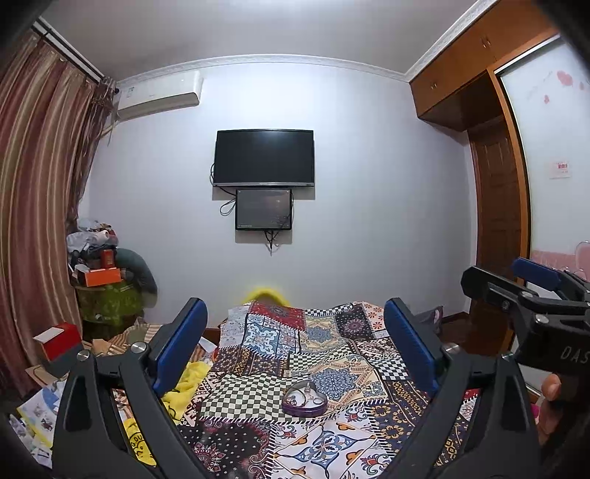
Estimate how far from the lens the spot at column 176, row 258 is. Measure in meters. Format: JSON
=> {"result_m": 1.58}
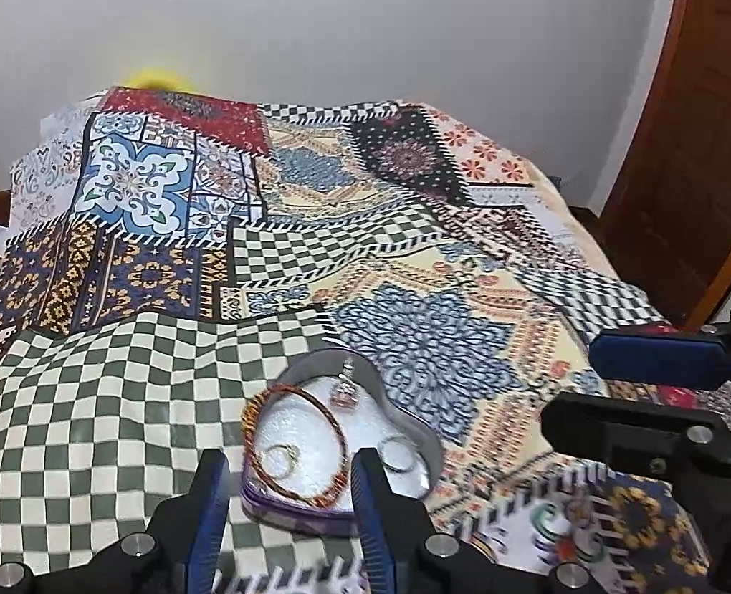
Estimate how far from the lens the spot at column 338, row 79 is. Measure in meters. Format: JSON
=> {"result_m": 1.31}
